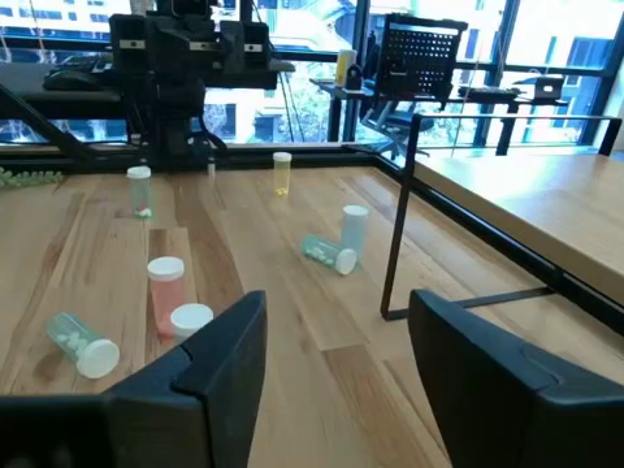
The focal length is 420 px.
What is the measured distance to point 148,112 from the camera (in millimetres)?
648

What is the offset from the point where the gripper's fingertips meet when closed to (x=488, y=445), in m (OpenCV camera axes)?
(0.021, 0.017, -0.039)

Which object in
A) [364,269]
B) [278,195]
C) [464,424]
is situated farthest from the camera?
[278,195]

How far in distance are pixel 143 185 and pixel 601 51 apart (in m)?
5.060

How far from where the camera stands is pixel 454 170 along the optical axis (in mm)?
296

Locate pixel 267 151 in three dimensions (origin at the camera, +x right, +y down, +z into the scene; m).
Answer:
(-0.084, -0.153, 0.779)

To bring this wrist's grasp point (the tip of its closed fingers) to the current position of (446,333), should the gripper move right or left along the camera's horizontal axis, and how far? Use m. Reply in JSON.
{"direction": "right", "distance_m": 0.018}

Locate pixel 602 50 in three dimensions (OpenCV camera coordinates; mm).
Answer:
(2852, -1808, 4147)

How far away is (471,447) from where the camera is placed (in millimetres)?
76

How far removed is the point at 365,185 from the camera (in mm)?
714

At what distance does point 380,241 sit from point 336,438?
294 millimetres

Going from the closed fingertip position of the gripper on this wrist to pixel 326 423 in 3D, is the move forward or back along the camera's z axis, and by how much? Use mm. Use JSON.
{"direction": "forward", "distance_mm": 162}

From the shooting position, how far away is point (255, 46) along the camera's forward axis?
525 mm

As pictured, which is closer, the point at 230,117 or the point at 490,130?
the point at 230,117

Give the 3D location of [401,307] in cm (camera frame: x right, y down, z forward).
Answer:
(8.4, 6.9, 39.8)

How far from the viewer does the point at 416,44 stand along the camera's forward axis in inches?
90.14

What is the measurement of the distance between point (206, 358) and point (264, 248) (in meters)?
0.414

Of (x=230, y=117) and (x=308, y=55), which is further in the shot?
(x=308, y=55)

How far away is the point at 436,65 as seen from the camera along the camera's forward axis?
7.791 feet

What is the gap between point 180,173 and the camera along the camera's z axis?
693 mm

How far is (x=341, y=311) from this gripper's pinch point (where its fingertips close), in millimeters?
279

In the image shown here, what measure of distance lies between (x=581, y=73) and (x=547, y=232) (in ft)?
16.418

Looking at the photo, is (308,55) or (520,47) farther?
(520,47)

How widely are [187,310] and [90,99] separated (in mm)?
875

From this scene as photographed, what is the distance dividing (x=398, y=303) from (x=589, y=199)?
0.618 ft

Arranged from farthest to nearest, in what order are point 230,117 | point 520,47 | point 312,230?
point 520,47 > point 230,117 > point 312,230

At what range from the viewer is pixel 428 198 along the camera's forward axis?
0.661 m
